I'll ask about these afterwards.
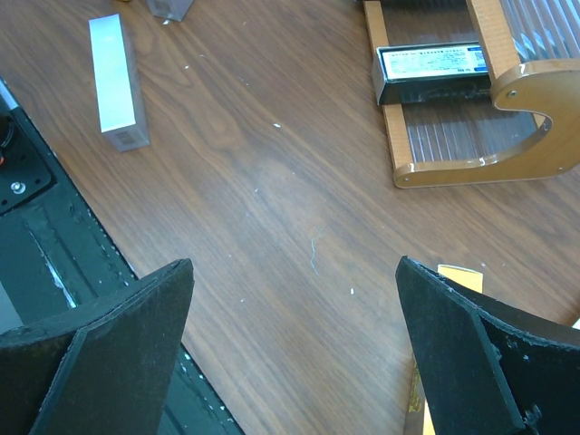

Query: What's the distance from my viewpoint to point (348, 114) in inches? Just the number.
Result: 17
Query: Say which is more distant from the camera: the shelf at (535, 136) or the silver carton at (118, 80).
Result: silver carton
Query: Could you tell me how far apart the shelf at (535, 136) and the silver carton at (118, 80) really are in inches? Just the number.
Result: 17
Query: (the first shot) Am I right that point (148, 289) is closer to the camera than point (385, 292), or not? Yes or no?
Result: Yes
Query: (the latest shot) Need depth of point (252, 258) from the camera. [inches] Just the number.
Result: 15
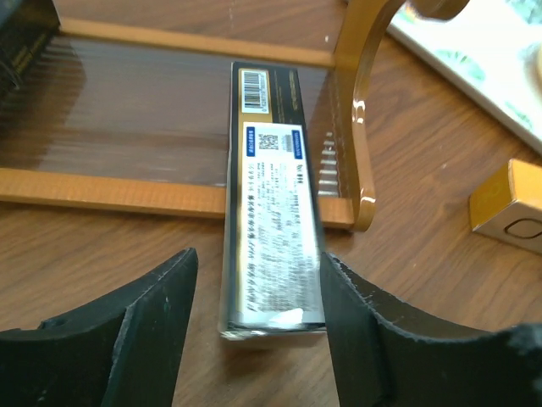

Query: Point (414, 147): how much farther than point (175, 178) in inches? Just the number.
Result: 2
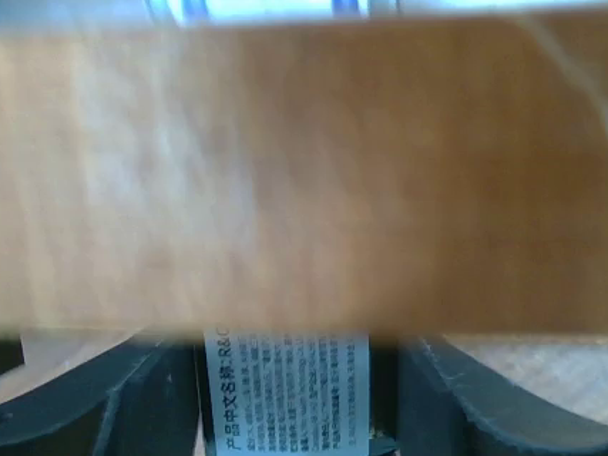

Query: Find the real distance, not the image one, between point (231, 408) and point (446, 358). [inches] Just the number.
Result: 2
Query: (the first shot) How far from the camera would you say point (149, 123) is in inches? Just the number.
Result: 17
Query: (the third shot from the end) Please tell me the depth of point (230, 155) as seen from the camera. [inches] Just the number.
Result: 16
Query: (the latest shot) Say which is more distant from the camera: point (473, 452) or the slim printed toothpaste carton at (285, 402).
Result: slim printed toothpaste carton at (285, 402)
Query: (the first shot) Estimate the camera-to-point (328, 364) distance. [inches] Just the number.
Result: 13
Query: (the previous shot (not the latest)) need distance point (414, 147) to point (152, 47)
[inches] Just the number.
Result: 10
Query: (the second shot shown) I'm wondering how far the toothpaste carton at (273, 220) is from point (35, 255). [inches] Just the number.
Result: 6
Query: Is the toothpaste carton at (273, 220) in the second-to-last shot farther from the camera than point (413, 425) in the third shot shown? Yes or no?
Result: Yes
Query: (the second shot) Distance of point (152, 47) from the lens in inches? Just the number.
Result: 12
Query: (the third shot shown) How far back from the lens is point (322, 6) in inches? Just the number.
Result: 3
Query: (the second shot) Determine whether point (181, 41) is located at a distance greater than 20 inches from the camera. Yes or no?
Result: No
